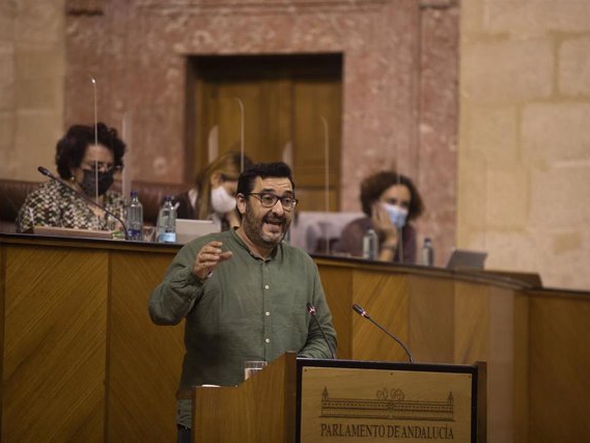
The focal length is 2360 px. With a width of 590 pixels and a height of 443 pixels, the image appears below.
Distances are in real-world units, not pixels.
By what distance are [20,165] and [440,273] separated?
6.85ft

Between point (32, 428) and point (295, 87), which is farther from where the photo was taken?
point (295, 87)

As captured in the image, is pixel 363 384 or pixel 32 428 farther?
pixel 32 428

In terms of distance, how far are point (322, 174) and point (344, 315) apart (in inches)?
280

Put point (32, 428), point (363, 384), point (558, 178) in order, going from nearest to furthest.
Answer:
1. point (363, 384)
2. point (32, 428)
3. point (558, 178)

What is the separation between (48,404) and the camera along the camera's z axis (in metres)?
8.68

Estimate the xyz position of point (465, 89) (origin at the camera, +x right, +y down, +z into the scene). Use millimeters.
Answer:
(1201, -930, 16687)

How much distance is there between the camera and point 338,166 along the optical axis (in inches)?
683

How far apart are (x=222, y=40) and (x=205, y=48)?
13 centimetres

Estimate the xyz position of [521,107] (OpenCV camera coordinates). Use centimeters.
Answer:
(157, -79, 1640)

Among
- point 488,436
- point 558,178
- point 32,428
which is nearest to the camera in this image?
point 32,428

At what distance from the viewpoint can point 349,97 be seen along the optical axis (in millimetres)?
16881

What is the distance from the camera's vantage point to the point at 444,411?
23.2 ft

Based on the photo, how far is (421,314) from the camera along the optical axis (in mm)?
10813

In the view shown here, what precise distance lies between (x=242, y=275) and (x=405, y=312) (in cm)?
302

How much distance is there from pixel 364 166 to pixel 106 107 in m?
1.92

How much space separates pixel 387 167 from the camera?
16580 mm

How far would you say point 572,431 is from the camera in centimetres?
1271

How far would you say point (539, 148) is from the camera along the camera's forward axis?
53.4 ft

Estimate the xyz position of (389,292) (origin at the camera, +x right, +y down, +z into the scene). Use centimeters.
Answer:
(42, 31, 1046)

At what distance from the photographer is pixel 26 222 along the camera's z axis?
33.9 ft

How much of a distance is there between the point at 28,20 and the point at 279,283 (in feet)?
31.8

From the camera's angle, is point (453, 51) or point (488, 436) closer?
point (488, 436)
